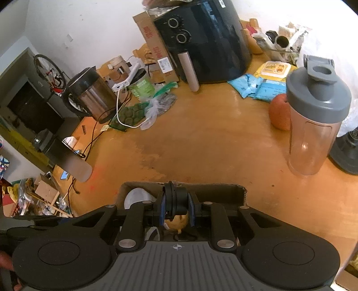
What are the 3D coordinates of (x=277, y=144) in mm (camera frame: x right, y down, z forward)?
(207, -25, 299)

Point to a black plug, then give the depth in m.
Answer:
(178, 203), 0.122 m

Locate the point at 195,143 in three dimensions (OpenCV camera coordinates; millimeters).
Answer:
(46, -32, 402)

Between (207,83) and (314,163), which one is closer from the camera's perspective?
(314,163)

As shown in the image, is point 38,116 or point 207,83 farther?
point 38,116

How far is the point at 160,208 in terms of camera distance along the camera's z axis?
100 millimetres

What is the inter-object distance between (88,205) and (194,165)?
34.4cm

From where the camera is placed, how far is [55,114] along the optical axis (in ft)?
11.214

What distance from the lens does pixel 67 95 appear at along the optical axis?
601 mm

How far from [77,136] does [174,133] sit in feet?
2.158

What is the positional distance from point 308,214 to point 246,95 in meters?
0.325

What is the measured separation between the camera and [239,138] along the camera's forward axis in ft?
1.156

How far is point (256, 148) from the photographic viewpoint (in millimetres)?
319

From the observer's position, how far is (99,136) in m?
0.670

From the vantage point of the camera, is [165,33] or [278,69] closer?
[278,69]

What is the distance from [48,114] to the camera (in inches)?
127.65

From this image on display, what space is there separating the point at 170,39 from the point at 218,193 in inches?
18.32

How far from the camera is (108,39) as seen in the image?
1009mm
